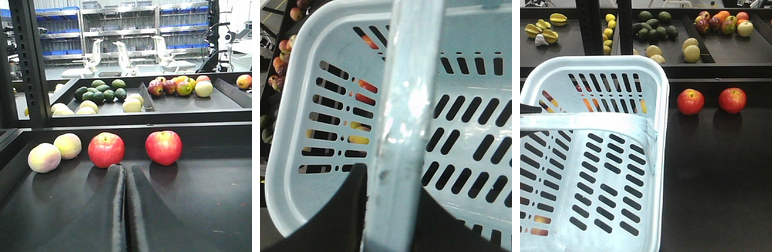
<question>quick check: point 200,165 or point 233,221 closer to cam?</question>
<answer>point 233,221</answer>
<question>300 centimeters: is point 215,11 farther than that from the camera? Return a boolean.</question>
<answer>false</answer>
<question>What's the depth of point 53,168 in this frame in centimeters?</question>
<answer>Estimated at 72.8 centimeters.</answer>
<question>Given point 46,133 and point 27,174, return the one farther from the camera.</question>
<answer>Point 46,133 is further away.</answer>
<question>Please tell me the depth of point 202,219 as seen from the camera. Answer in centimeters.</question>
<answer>About 52.9 centimeters from the camera.</answer>
